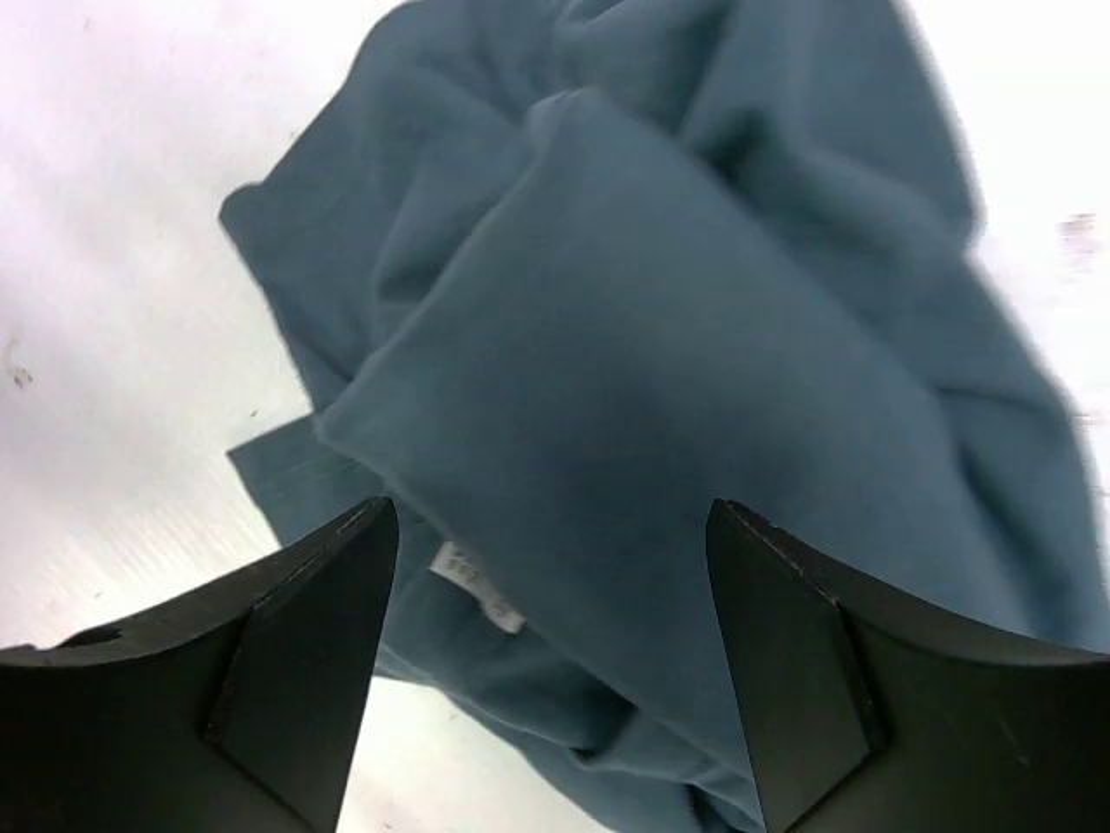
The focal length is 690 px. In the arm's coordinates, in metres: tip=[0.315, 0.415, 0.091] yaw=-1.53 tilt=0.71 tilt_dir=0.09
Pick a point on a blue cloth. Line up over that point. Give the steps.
Blue cloth: pixel (607, 268)
Going straight down, the gripper lands at: (550, 502)
Offset right in the picture ≈ 0.012 m
Offset up in the picture ≈ 0.052 m
Picture right, in the arm's axes = (cos(yaw), sin(yaw)) = (cos(-1.53), sin(-1.53)) = (0.041, -0.999)
Picture up, in the arm's axes = (-sin(yaw), cos(yaw)) = (0.999, 0.041)
Move = offset right · picture right + offset up · picture up = 0.012 · (0.041, -0.999) + 0.052 · (0.999, 0.041) = (0.052, -0.010) m
Target = tip + move = (0.315, 0.415) + (0.052, -0.010) = (0.367, 0.405) m
Distance to move = √(0.052² + (-0.010)²) = 0.053 m
Lined up already (within 0.02 m)? 0.053 ≥ 0.02, so no
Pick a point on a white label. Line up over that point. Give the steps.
White label: pixel (453, 564)
Going straight down, the gripper lands at: (550, 502)
Offset right in the picture ≈ -0.026 m
Offset up in the picture ≈ -0.022 m
Picture right, in the arm's axes = (cos(yaw), sin(yaw)) = (cos(-1.53), sin(-1.53)) = (0.041, -0.999)
Picture up, in the arm's axes = (-sin(yaw), cos(yaw)) = (0.999, 0.041)
Move = offset right · picture right + offset up · picture up = -0.026 · (0.041, -0.999) + (-0.022) · (0.999, 0.041) = (-0.023, 0.025) m
Target = tip + move = (0.315, 0.415) + (-0.023, 0.025) = (0.292, 0.440) m
Distance to move = √((-0.023)² + 0.025²) = 0.034 m
Lined up already (within 0.02 m)? 0.034 ≥ 0.02, so no
